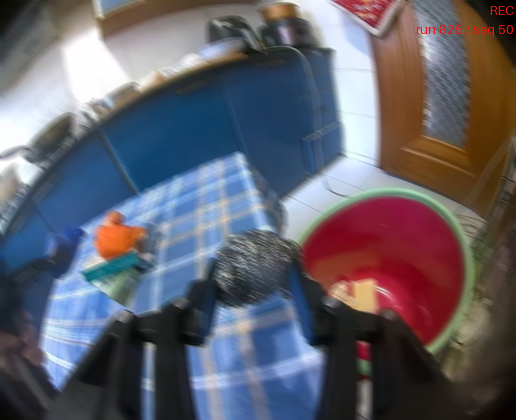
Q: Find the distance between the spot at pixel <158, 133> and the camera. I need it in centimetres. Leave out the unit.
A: 59.0
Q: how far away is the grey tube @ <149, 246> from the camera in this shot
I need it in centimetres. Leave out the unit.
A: 26.6
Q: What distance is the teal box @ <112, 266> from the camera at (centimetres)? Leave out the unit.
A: 20.2
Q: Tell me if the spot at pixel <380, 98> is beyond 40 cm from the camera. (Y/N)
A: Y
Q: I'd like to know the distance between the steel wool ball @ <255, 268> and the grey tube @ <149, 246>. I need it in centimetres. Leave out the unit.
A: 23.2
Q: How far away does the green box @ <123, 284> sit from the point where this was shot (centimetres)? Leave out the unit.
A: 20.7
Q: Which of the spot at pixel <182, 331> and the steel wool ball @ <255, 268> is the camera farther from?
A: steel wool ball @ <255, 268>
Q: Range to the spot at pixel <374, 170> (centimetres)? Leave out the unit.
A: 112.3
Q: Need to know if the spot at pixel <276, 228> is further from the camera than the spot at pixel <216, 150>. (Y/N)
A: N
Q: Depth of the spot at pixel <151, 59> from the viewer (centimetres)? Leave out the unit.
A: 75.7
